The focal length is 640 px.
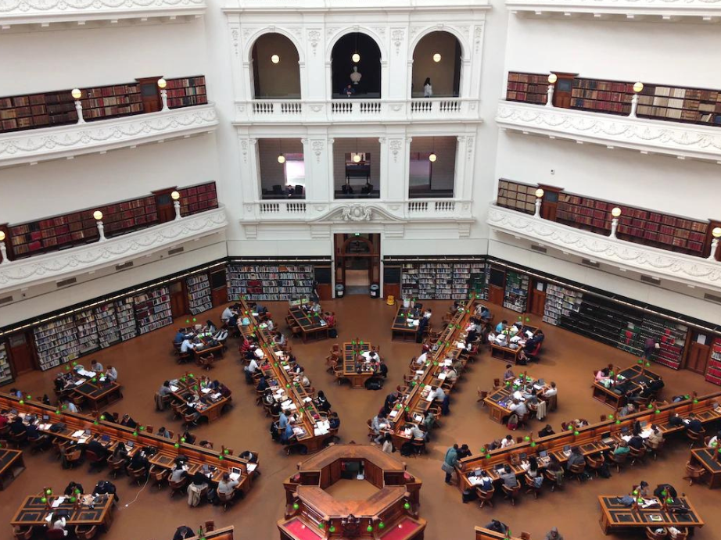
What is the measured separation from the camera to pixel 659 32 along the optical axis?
18.2 meters

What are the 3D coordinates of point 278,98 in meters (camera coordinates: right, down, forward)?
(-3.24, -6.83, 25.48)

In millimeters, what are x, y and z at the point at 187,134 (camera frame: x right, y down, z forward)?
(-5736, -4480, 21232)

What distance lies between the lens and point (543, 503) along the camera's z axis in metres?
15.6

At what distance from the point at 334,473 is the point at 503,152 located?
42.4 feet

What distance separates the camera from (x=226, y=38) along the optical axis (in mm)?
21521

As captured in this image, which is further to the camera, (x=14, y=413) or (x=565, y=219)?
(x=565, y=219)

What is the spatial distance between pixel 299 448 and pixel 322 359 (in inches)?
184

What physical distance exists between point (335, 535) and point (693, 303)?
1303 centimetres

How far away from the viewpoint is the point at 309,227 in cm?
2394

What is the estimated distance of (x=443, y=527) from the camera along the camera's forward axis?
14.9 m

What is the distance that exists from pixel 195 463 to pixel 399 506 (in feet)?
17.4

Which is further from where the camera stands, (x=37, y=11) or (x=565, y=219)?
(x=565, y=219)

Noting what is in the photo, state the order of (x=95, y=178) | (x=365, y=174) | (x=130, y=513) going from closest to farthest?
(x=130, y=513), (x=95, y=178), (x=365, y=174)

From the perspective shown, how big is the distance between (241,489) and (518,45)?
16242 millimetres

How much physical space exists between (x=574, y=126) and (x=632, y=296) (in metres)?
5.84

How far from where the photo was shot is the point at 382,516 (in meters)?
13.9

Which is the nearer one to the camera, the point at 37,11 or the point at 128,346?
the point at 37,11

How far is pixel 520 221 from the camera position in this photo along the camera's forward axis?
878 inches

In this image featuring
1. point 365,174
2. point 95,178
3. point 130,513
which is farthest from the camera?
point 365,174

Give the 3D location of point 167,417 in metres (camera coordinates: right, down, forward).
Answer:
(-5.63, 4.31, 18.67)

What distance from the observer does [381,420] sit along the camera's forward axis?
17.3m

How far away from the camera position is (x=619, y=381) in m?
19.1
